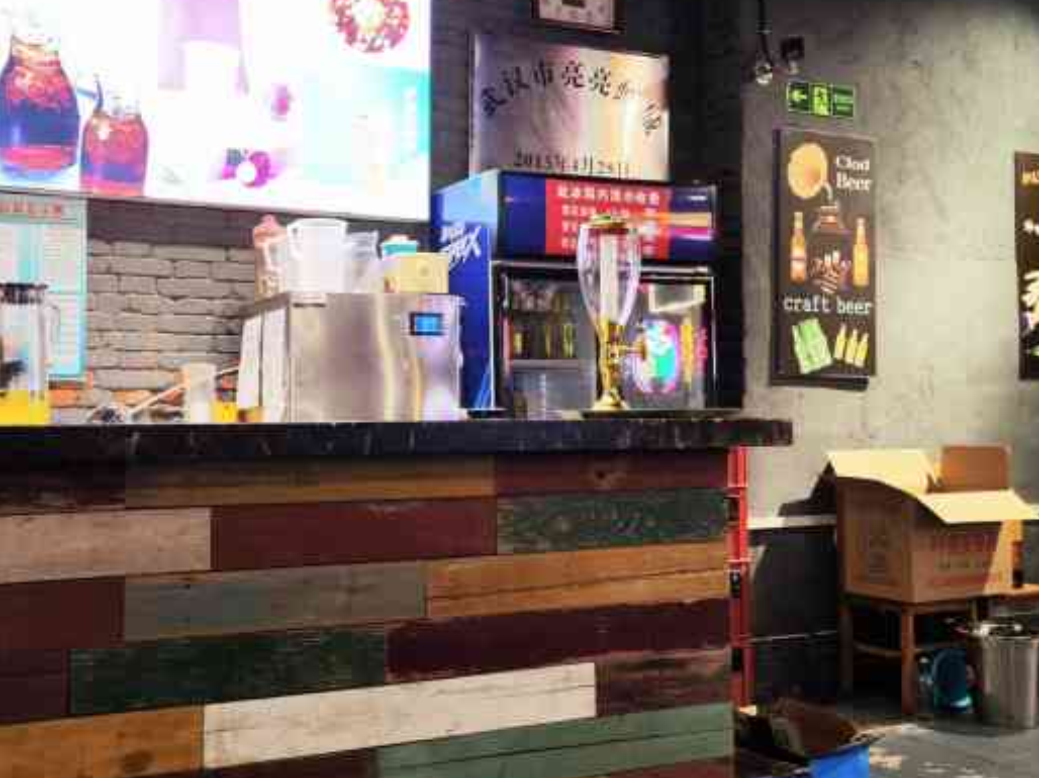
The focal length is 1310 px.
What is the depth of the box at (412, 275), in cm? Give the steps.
Opposite edges: (384, 273), (448, 273)
Real size ≈ 22.2 cm
Apparent size = 448 - 384 = 64 px
Distance from the camera = focal length × real size / apparent size = 1310 × 22.2 / 64 = 454.4 cm
